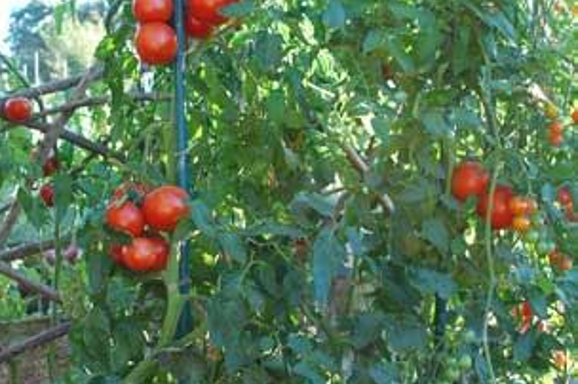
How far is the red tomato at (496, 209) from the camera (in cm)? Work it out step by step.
Edge pixels: (498, 185), (498, 230)
True span ~ 5.9 cm
Apparent span = 230 - 185 = 45 px
Focal length ~ 1090 px
Depth = focal length * true span / apparent span = 1090 * 5.9 / 45 = 142.9 cm
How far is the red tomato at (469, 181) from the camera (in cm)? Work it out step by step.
Edge pixels: (467, 161), (467, 200)
True span ~ 5.2 cm
Apparent span = 200 - 161 = 39 px
Depth = focal length * true span / apparent span = 1090 * 5.2 / 39 = 145.3 cm
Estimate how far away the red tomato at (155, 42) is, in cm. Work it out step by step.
Edge pixels: (155, 22), (155, 66)
True span ~ 5.7 cm
Apparent span = 66 - 22 = 44 px
Depth = focal length * true span / apparent span = 1090 * 5.7 / 44 = 141.2 cm
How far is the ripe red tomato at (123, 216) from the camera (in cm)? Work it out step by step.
Edge pixels: (105, 221), (144, 221)
True span ~ 5.0 cm
Apparent span = 144 - 105 = 39 px
Depth = focal length * true span / apparent span = 1090 * 5.0 / 39 = 139.7 cm
